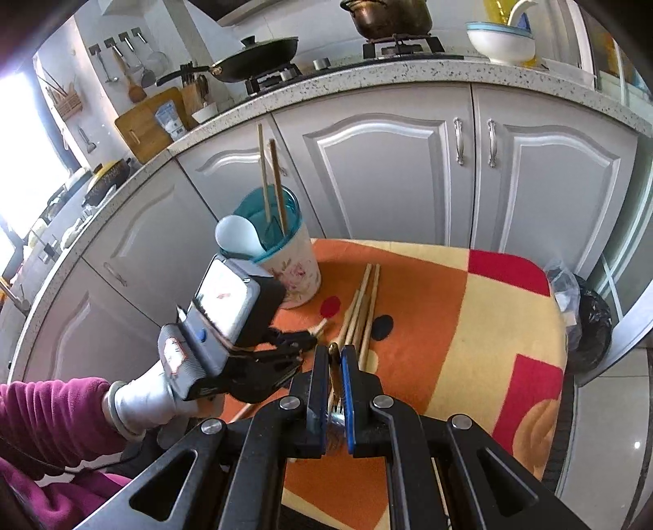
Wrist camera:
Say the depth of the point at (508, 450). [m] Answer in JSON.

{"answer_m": 0.167}

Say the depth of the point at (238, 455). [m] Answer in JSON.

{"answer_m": 0.061}

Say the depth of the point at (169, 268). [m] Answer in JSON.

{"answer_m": 0.758}

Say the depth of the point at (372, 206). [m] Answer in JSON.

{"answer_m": 0.637}

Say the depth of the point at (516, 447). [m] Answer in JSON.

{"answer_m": 0.165}

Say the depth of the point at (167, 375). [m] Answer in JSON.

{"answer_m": 0.158}

